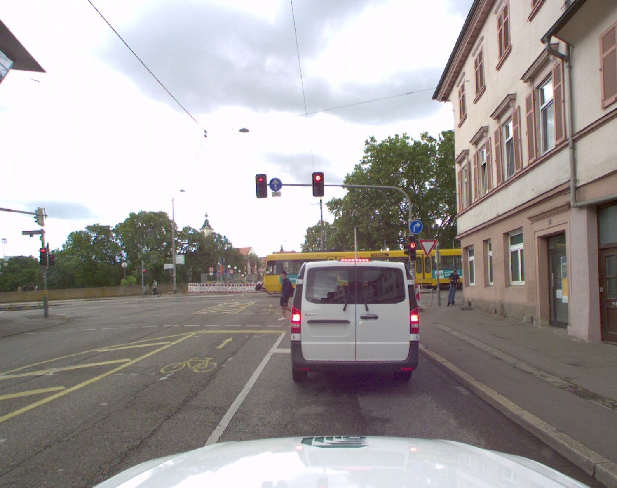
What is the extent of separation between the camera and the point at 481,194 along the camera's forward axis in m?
16.1

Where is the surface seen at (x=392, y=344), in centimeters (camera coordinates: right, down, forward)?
(118, 139, 543)

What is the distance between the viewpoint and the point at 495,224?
14.4m

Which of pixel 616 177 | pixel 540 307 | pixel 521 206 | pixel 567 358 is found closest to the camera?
pixel 567 358

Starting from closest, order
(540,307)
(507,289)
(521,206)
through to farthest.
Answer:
(540,307)
(521,206)
(507,289)

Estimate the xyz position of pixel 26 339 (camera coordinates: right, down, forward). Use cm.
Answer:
(-835, 284, 1214)

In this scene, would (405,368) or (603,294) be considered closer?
(405,368)

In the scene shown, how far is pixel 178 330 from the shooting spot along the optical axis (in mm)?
12321

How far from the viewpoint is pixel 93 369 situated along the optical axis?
23.8 feet

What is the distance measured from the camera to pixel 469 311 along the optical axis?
15811 millimetres

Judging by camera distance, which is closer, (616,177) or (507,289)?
(616,177)

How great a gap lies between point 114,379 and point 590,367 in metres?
7.83

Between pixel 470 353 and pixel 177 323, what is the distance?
10.2 m

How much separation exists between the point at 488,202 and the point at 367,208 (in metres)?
26.7

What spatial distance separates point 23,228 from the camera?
18.8 meters

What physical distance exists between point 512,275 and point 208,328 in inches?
411

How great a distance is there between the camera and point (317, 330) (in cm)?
545

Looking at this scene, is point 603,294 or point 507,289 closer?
point 603,294

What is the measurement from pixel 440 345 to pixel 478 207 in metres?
9.44

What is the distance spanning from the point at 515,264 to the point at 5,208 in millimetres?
26382

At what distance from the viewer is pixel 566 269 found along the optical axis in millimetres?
9658

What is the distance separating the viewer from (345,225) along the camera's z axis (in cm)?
4584

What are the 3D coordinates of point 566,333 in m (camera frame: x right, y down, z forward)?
(6.31, 2.17, 9.28)
